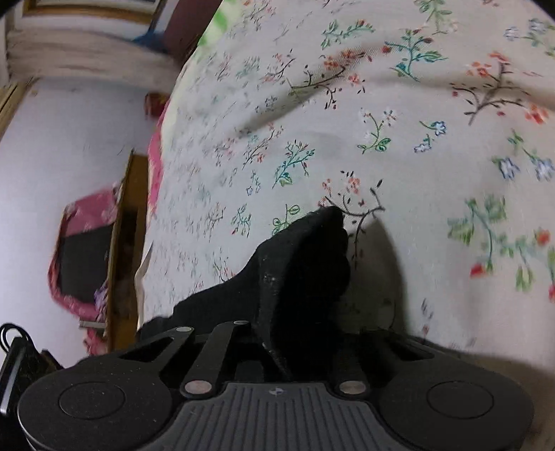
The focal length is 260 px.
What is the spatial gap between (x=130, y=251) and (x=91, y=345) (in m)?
0.626

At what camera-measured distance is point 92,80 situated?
68.24 inches

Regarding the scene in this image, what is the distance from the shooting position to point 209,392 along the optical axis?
0.163 feet

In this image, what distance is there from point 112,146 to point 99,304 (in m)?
1.285

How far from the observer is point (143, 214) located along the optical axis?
1.320 m

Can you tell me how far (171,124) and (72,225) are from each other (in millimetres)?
1403

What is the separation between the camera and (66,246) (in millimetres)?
1290

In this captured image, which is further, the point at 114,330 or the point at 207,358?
the point at 114,330

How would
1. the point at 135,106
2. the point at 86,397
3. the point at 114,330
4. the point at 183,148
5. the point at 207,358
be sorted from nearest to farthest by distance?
the point at 86,397 < the point at 207,358 < the point at 183,148 < the point at 114,330 < the point at 135,106

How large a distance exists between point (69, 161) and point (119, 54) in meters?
0.943

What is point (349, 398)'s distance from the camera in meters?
0.049

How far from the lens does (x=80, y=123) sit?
1616 mm

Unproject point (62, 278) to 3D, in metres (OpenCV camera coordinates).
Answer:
(-1.333, 0.296, 1.207)

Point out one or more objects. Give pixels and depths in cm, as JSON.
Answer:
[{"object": "black pants", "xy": [304, 259], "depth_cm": 9.3}, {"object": "white wall", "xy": [63, 138], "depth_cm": 150.0}]

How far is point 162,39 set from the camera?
1593 millimetres

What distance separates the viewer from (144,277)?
60.5 centimetres

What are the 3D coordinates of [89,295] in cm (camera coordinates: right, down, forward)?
(-113.2, 39.5, 124.7)

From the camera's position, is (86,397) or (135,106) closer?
(86,397)
